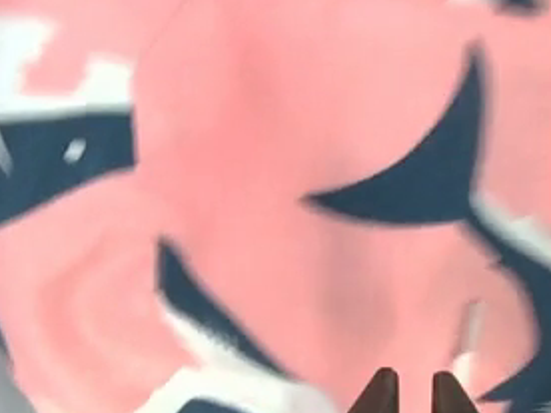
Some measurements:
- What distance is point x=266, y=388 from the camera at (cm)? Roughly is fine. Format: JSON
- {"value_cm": 21}
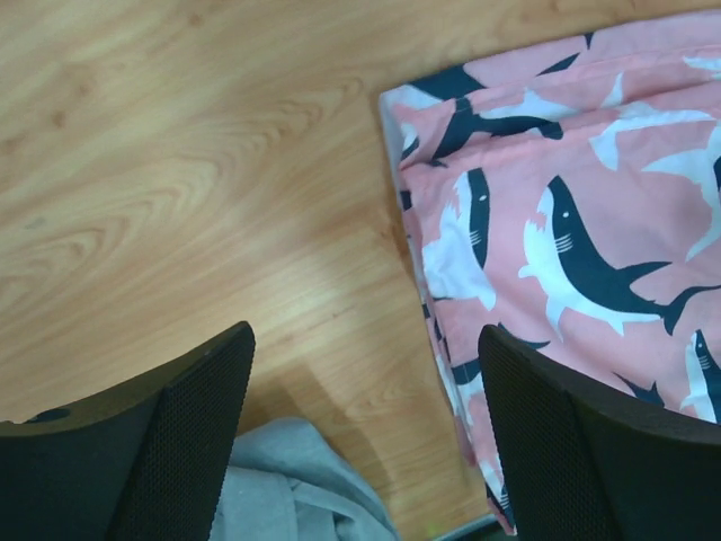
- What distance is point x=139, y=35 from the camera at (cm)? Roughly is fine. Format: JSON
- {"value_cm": 24}
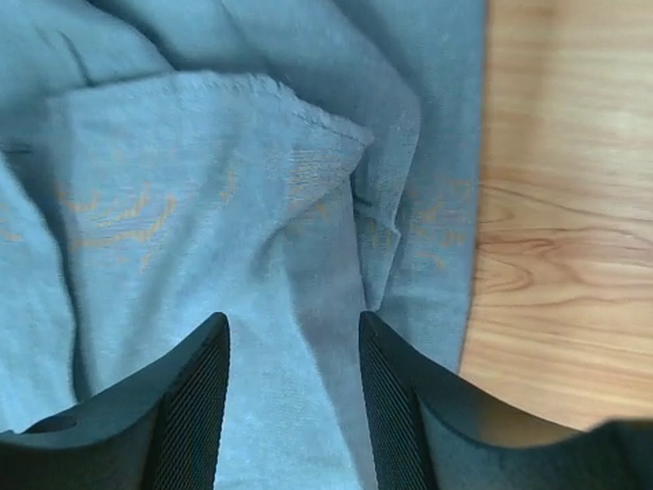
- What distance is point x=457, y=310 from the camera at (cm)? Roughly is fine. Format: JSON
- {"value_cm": 18}
